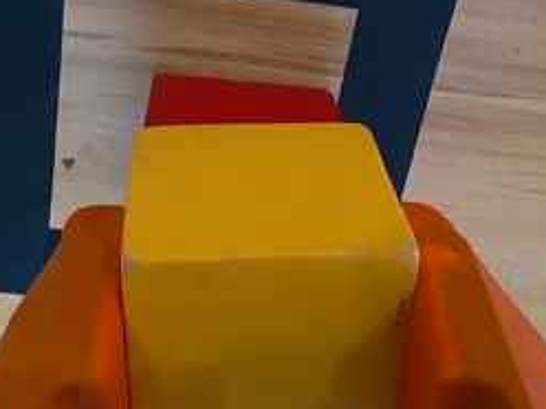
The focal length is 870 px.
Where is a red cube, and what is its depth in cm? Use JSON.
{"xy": [241, 102], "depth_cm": 18.3}
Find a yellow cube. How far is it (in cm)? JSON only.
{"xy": [265, 264], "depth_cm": 11.6}
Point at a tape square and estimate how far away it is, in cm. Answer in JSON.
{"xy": [12, 58], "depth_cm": 18.9}
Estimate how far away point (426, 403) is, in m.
0.109
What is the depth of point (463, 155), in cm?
19.9
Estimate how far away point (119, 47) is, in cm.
18.8
